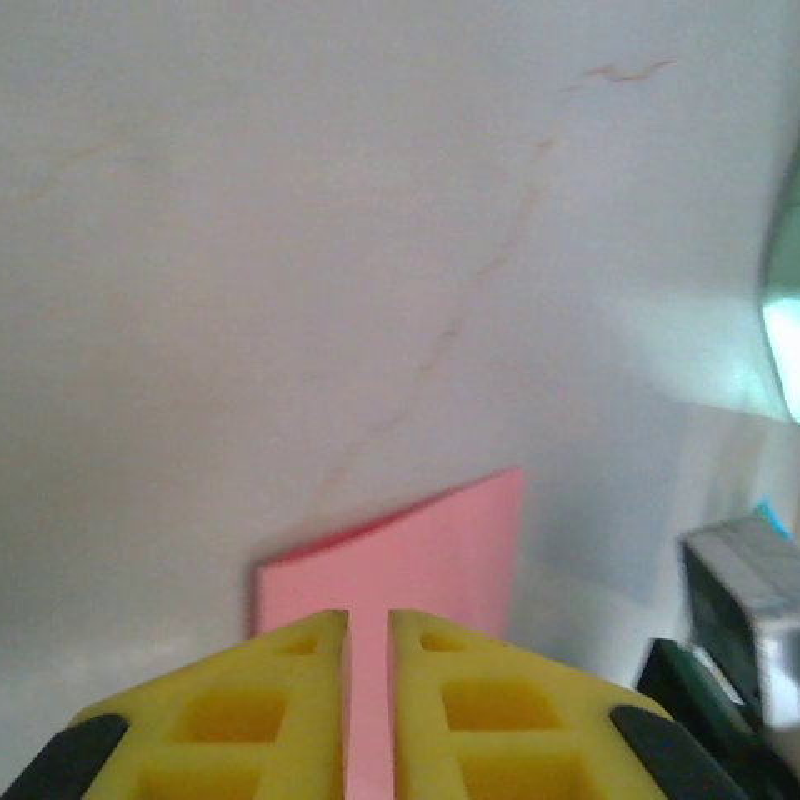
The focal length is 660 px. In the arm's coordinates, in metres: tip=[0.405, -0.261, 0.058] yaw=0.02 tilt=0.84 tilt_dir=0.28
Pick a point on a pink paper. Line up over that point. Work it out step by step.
Pink paper: pixel (440, 557)
Where the gripper would land: (212, 557)
Error right in the picture ≈ 0.069 m
Error up in the picture ≈ -0.027 m
Picture right, in the arm's axes = (cos(yaw), sin(yaw)) = (cos(0.02), sin(0.02)) = (1.000, 0.020)
Picture up, in the arm's axes = (-sin(yaw), cos(yaw)) = (-0.020, 1.000)
Move = error right × picture right + error up × picture up = 0.069 × (1.000, 0.020) + (-0.027) × (-0.020, 1.000) = (0.070, -0.026) m
Goal = tip + move = (0.405, -0.261) + (0.070, -0.026) = (0.475, -0.287) m
Distance to move = √(0.070² + (-0.026)²) = 0.075 m
Lined up already (within 0.02 m)? 0.075 ≥ 0.02, so no
